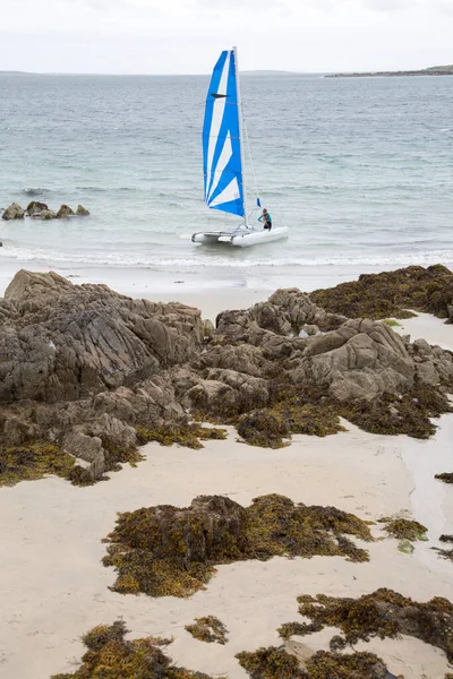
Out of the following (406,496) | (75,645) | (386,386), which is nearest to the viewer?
(75,645)

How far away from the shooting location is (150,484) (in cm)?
1123

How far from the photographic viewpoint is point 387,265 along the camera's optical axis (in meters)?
28.6

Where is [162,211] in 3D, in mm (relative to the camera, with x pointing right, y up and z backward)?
(-3073, 6174, -39781)

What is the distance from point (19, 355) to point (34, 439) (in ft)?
6.15

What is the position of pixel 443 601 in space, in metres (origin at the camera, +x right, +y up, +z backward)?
(2.21, -2.67, -8.45)

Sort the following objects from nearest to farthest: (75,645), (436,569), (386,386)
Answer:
(75,645) → (436,569) → (386,386)

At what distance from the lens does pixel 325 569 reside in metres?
9.27

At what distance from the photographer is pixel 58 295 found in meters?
16.7

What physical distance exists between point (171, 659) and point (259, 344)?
973 centimetres

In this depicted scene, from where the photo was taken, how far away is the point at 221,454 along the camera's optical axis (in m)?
12.4

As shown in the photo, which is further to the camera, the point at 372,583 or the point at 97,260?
the point at 97,260

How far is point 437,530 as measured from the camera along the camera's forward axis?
10.2m

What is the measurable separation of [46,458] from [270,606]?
183 inches

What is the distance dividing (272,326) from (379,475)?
6939mm

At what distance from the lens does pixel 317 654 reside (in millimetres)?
7695

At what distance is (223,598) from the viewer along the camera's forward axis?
8586 mm

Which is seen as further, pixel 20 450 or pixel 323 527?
pixel 20 450

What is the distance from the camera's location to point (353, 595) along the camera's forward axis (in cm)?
872

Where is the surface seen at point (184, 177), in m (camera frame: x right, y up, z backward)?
(-2.58, 9.86, -50.25)

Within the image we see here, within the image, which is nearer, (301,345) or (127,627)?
(127,627)

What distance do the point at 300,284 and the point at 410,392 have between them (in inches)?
416

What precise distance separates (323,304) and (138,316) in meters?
6.82
